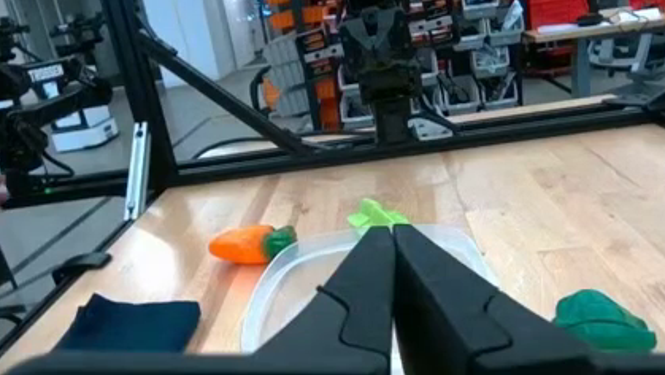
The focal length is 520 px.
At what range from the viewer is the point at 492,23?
2.564 meters

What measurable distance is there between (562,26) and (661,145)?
2.191m

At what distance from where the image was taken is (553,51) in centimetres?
286.3

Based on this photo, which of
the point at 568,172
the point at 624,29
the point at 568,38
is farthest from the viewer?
the point at 568,38

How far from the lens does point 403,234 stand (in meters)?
0.099

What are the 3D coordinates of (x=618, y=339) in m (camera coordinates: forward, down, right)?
(0.316, 0.093, 0.176)

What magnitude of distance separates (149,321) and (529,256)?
34.2 centimetres

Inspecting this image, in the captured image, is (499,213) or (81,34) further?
(81,34)

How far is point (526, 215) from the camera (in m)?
0.549

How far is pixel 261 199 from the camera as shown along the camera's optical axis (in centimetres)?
72.5

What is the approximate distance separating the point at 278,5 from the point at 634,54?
198.4 centimetres

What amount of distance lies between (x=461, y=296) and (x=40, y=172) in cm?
94.8

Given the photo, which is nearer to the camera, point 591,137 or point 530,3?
point 591,137

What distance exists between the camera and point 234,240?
0.538 m

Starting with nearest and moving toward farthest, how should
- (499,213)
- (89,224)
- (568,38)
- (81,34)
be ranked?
1. (499,213)
2. (568,38)
3. (89,224)
4. (81,34)

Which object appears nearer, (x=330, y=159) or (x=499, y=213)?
(x=499, y=213)

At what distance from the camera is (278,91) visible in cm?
337.5

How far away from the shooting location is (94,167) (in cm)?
366.9

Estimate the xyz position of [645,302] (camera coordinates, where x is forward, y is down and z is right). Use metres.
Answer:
(0.387, 0.087, 0.237)

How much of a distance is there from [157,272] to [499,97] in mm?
2520

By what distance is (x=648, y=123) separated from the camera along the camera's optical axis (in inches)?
30.17

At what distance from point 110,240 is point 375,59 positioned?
0.409 m

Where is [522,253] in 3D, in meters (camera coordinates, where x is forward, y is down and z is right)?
(0.479, 0.061, 0.178)
